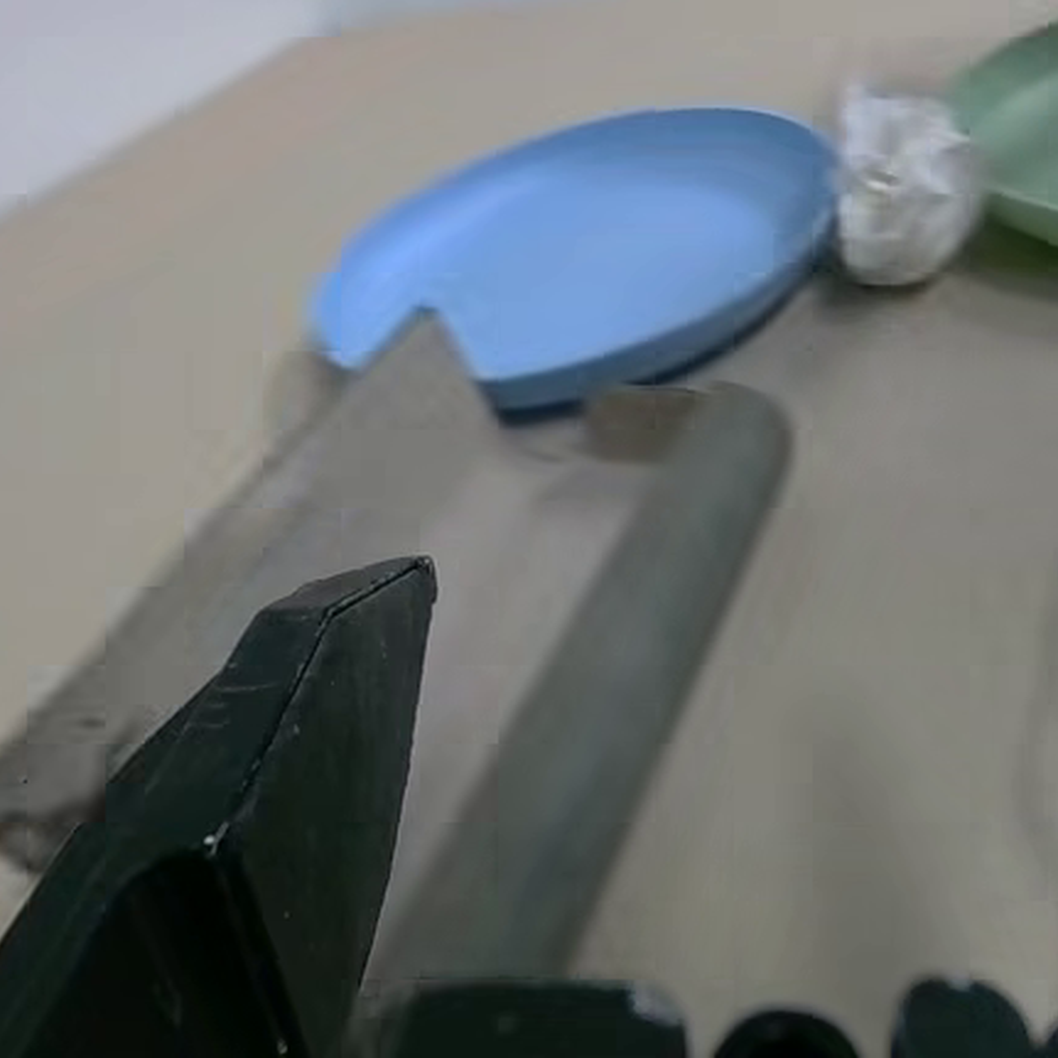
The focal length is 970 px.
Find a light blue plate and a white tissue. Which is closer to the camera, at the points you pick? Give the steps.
Light blue plate: pixel (681, 241), depth ≈ 35.4 cm
White tissue: pixel (909, 204), depth ≈ 29.5 cm
Depths: 29.5 < 35.4
Closer to the camera: white tissue
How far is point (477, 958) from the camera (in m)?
0.151
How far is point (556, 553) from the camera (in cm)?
24.2
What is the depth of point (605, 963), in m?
0.166
